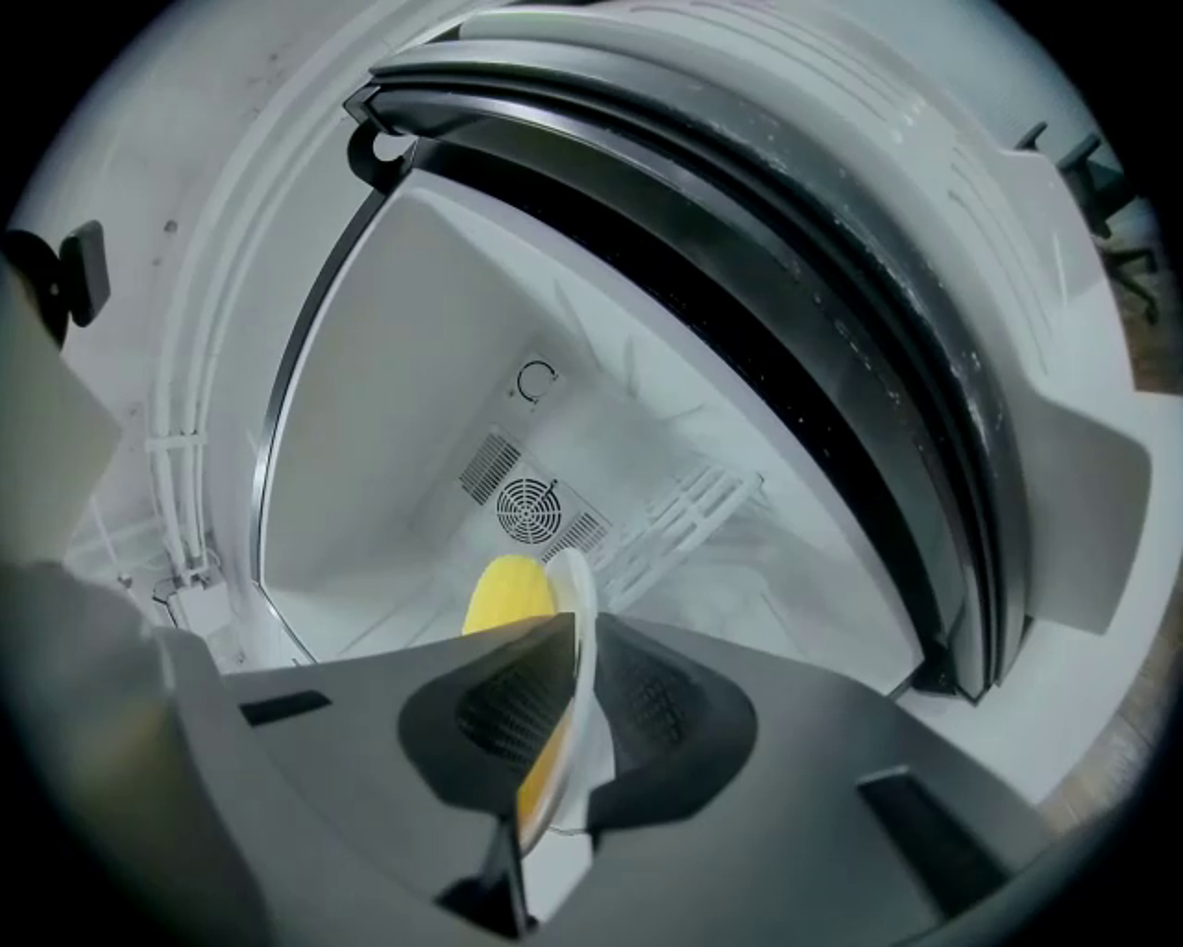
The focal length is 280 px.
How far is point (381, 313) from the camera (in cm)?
14.3
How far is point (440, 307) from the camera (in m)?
0.180
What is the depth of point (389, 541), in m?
0.339
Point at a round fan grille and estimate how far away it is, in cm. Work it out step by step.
Position in the image: (527, 504)
Endpoints: (528, 479), (528, 542)
Apparent span = 542 - 479 = 63 px
Real span ≈ 8.0 cm
Depth = focal length × real span / apparent span = 280 × 8.0 / 63 = 35.6 cm
